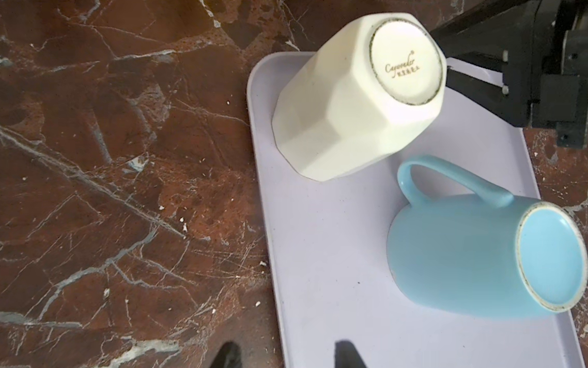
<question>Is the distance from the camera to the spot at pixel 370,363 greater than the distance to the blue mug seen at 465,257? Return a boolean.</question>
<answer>true</answer>
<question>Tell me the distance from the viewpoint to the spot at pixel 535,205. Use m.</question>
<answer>Roughly 0.206m from the viewpoint.</answer>
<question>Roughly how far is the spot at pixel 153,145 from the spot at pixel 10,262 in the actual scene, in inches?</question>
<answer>4.1in or so.</answer>
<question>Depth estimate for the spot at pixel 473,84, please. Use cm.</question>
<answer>Depth: 22.9cm.</answer>
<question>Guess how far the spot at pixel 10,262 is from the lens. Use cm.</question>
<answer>Its depth is about 20.8cm.</answer>
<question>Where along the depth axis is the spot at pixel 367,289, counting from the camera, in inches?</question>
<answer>It's 11.0in away.</answer>
